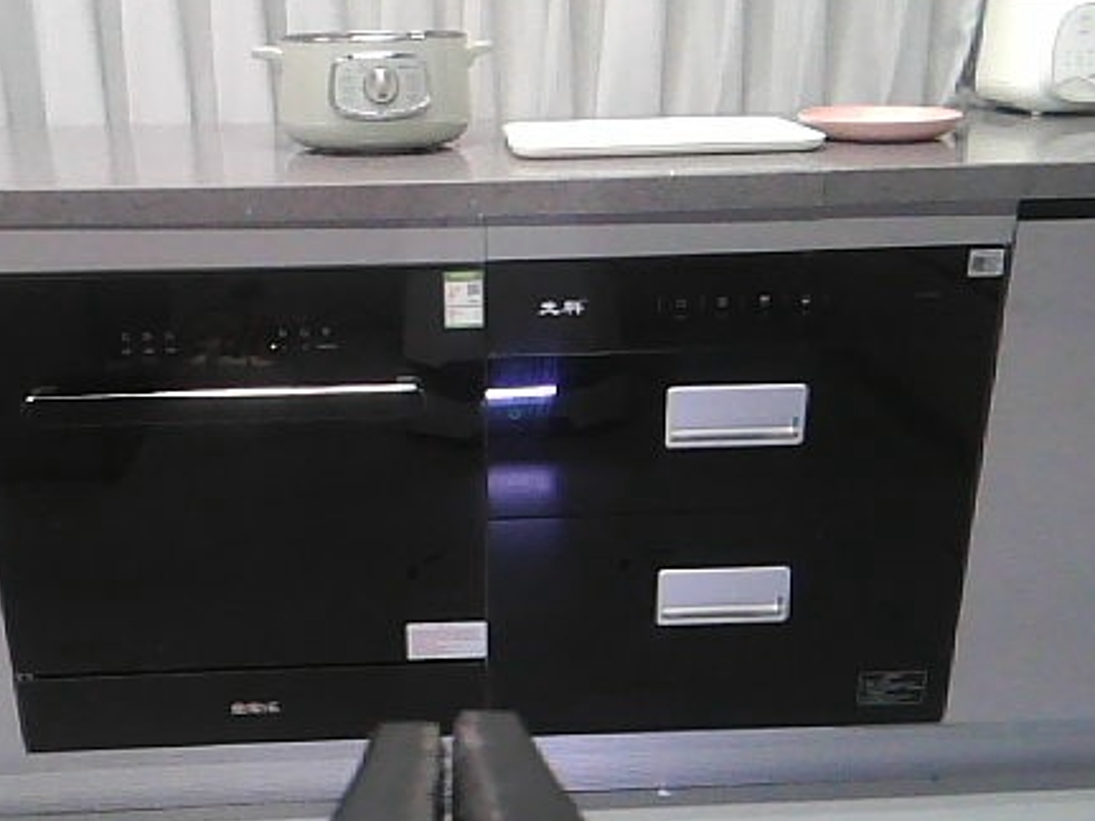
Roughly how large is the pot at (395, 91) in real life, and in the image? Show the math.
Actual size ≈ 23.5 cm
Edge pixels: (278, 91), (468, 91)
Size in pixels = 468 − 278 = 190 px
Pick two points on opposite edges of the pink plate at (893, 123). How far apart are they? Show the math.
Actual size ≈ 17.9 cm
Edge pixels: (804, 123), (956, 123)
Size in pixels = 956 − 804 = 152 px
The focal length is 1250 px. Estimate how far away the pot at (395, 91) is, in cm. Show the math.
Depth = focal length × actual size / size in pixels = 1250 × 23.5 / 190 = 154.6 cm
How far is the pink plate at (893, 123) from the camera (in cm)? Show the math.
Depth = focal length × actual size / size in pixels = 1250 × 17.9 / 152 = 147.2 cm
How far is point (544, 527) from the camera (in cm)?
151.1
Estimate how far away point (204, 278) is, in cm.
138.5
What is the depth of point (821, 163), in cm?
141.2
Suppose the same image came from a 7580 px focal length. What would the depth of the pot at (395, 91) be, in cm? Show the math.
Depth = focal length × actual size / size in pixels = 7580 × 23.5 / 190 = 937.5 cm
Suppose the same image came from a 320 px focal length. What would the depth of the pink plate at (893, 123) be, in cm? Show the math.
Depth = focal length × actual size / size in pixels = 320 × 17.9 / 152 = 37.7 cm
